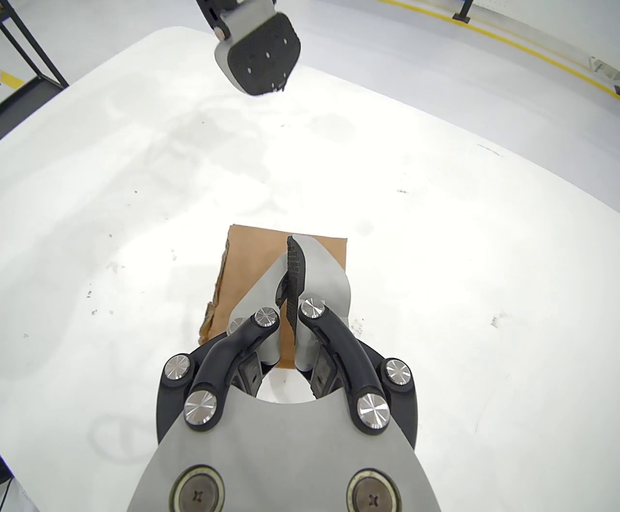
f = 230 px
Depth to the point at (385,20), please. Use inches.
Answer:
68.7 inches
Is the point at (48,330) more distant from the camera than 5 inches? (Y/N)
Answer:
Y
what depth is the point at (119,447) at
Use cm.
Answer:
17.7 centimetres
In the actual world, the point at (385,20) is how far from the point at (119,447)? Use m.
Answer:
2.704 metres
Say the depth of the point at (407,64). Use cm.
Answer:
149.3 centimetres
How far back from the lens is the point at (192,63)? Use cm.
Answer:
37.9 centimetres
